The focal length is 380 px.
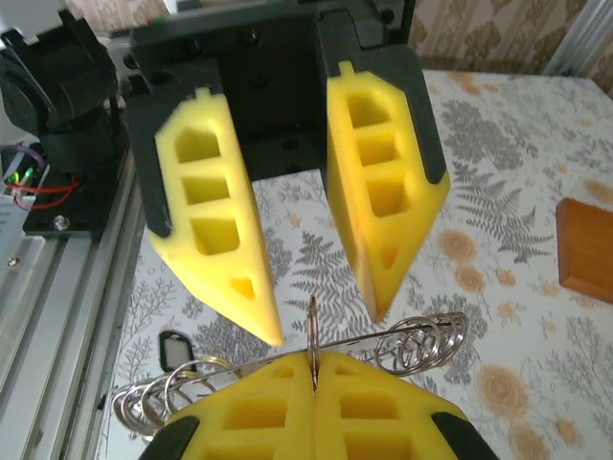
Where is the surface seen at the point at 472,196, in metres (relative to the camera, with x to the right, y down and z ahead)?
(0.195, -0.039, 0.444)

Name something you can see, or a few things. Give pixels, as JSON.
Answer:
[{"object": "silvery wire", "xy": [421, 337]}, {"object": "keyring", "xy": [312, 331]}]

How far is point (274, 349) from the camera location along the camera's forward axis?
1.012ft

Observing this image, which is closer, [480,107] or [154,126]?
[154,126]

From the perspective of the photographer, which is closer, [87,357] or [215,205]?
[215,205]

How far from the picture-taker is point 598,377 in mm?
320

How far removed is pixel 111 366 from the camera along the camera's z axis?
29.9 cm

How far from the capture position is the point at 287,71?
0.120 metres

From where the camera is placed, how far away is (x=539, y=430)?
0.289m

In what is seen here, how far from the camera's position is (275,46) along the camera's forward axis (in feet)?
0.368

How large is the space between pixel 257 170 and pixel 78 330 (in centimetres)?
25.3

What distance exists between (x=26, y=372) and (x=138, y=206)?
0.177 m

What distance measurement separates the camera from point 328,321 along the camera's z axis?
1.077ft

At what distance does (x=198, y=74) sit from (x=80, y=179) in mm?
337

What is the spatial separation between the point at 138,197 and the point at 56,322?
0.148m

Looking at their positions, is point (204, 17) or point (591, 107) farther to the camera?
point (591, 107)

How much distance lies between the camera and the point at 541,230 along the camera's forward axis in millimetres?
421

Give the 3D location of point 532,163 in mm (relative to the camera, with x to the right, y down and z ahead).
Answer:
(297, -88, 495)
